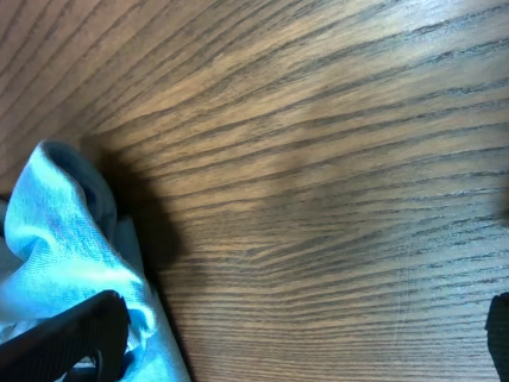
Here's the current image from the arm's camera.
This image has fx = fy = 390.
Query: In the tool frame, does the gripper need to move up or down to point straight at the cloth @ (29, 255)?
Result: Down
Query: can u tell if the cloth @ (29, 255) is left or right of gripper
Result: Left
